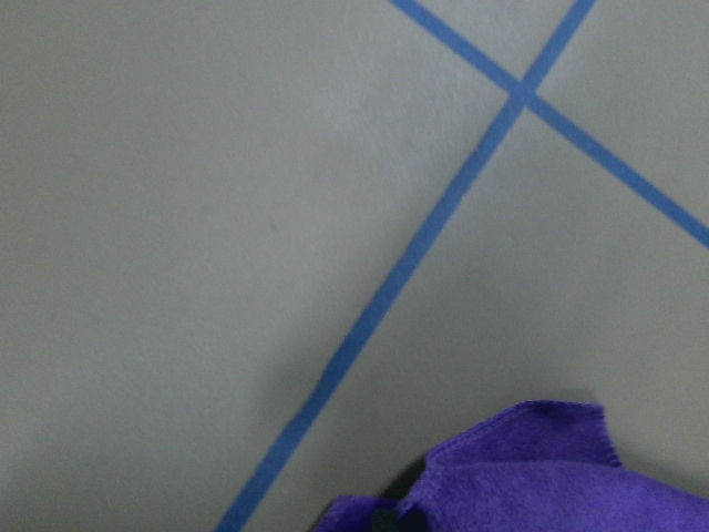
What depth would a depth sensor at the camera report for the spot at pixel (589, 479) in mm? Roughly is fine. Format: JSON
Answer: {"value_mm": 242}
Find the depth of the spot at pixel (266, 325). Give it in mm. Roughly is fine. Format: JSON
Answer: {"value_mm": 233}
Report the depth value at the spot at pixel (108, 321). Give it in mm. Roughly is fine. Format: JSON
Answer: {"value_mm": 226}
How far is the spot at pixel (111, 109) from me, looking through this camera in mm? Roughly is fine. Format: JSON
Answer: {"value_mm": 235}
